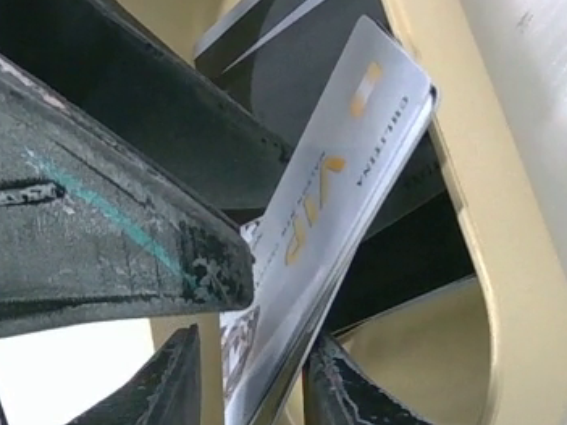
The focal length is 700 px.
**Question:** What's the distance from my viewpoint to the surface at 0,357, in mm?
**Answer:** 353 mm

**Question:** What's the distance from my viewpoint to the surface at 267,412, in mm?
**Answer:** 134 mm

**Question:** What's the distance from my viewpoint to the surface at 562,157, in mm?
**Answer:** 161 mm

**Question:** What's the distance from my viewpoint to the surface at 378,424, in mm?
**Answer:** 91 mm

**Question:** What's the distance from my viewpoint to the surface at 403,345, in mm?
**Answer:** 180 mm

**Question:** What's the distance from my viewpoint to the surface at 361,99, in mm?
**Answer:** 140 mm

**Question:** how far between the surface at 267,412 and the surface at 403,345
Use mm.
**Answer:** 57 mm

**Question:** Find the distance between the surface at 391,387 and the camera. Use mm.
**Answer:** 180 mm

